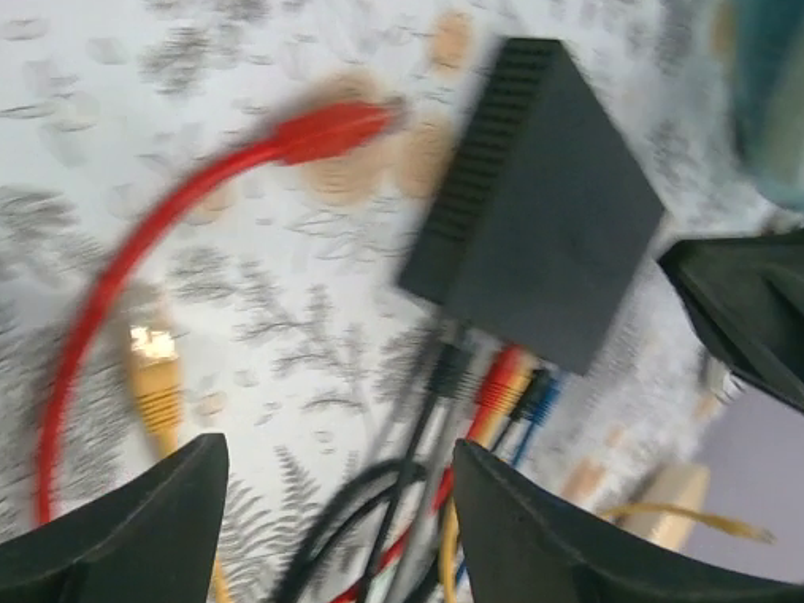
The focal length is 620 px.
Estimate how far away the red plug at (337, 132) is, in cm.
17.0
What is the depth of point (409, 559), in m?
0.297
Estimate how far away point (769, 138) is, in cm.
41.1
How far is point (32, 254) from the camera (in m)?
0.146
